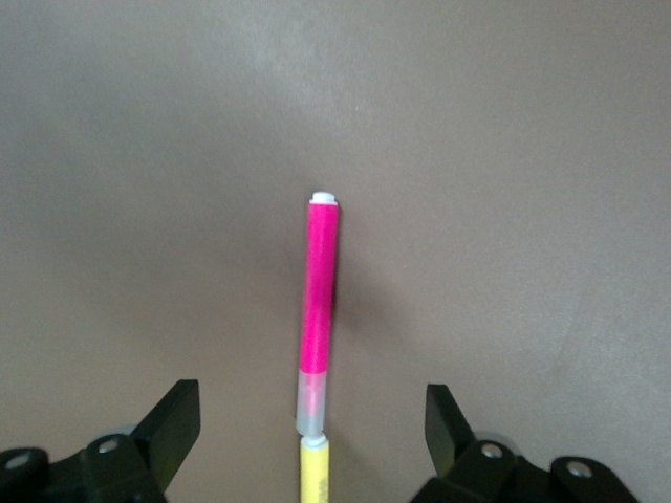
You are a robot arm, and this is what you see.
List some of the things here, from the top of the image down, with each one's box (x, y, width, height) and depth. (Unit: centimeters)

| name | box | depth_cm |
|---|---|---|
| pink marker | [297, 192, 42, 245] | 21.2 |
| yellow marker | [301, 435, 28, 68] | 22.3 |

